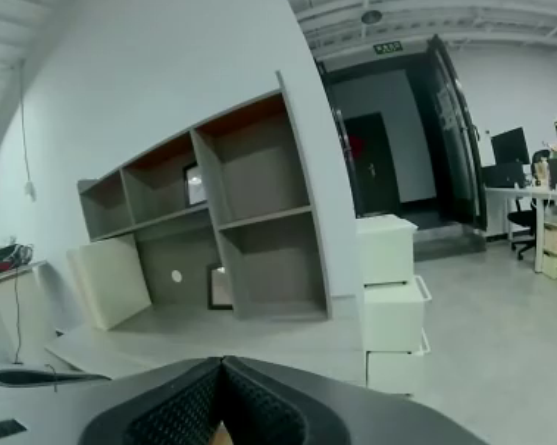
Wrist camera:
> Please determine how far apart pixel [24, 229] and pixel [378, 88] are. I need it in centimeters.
478.6
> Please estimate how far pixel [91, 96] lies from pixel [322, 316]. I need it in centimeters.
129.9
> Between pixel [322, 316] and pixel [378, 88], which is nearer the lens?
pixel [322, 316]
